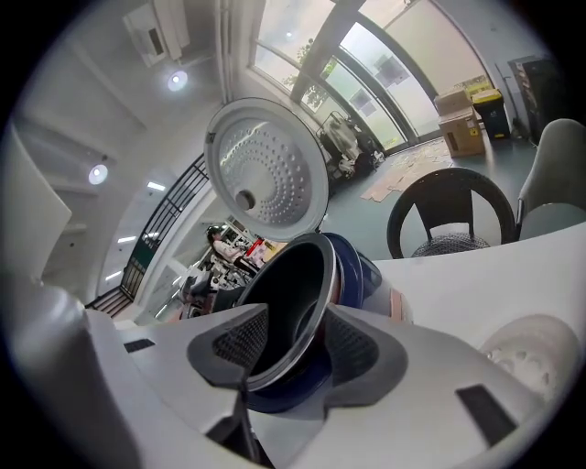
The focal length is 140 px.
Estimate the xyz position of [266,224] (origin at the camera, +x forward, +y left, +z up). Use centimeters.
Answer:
(29.8, 6.1, 3.3)

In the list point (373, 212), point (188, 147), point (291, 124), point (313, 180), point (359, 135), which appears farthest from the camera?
point (188, 147)

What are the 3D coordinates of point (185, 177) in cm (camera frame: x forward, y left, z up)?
(367.8, 362.6, 208.4)

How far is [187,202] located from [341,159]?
4.857 metres

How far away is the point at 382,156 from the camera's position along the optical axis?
9.179ft

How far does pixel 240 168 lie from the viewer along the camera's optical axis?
0.228 m

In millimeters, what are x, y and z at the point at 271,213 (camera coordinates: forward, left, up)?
(272, 47, 52)

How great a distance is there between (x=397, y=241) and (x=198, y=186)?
5.082m

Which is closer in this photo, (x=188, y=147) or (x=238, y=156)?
(x=238, y=156)

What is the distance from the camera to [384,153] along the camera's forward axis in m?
2.737

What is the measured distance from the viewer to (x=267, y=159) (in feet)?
0.636

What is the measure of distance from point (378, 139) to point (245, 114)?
383.3 cm

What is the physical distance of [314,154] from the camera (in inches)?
6.14

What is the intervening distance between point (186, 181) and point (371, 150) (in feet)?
17.778

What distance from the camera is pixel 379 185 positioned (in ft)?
7.409

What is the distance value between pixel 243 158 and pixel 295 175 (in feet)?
0.334

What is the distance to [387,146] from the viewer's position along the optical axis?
8.214ft

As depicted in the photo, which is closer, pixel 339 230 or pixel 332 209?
pixel 339 230

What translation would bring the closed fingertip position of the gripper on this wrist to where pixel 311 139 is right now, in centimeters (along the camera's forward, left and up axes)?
(3.6, -2.7, 17.1)

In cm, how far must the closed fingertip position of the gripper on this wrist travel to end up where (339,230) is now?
236.2

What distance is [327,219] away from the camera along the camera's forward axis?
298.5 centimetres

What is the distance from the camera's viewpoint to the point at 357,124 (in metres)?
2.526

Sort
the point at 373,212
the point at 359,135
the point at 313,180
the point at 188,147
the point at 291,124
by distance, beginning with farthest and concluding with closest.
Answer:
the point at 188,147 > the point at 359,135 > the point at 373,212 > the point at 313,180 > the point at 291,124

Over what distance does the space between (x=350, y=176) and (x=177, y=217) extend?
5533 millimetres

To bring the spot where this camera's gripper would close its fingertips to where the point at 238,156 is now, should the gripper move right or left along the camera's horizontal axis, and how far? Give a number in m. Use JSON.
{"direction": "left", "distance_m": 0.091}

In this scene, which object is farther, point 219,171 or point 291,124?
point 219,171
